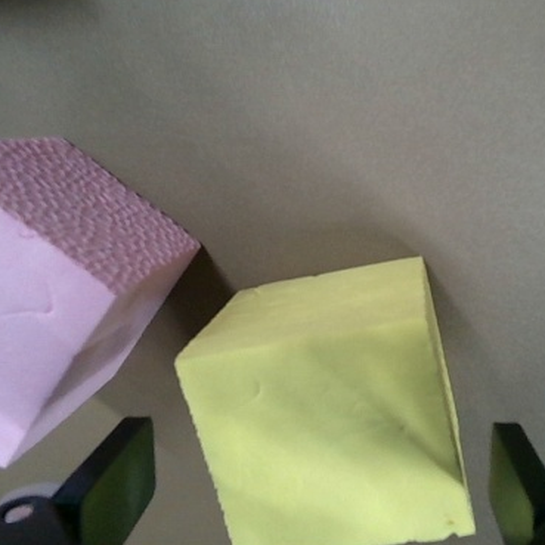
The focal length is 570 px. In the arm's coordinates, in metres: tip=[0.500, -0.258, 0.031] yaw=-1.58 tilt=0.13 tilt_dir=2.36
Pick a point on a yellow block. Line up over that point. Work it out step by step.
Yellow block: pixel (324, 415)
Where the gripper would land: (323, 451)
Error right in the image ≈ 0.004 m
Error up in the image ≈ 0.022 m
Image right, in the arm's axes = (cos(yaw), sin(yaw)) = (cos(-1.58), sin(-1.58)) = (-0.009, -1.000)
Image up, in the arm's axes = (-sin(yaw), cos(yaw)) = (1.000, -0.009)
Move = error right × image right + error up × image up = 0.004 × (-0.009, -1.000) + 0.022 × (1.000, -0.009) = (0.022, -0.004) m
New position = tip + move = (0.500, -0.258) + (0.022, -0.004) = (0.522, -0.262) m
Distance to move = √(0.022² + (-0.004)²) = 0.022 m
Lined up before the move (within 0.02 m)? 0.022 ≥ 0.02, so no
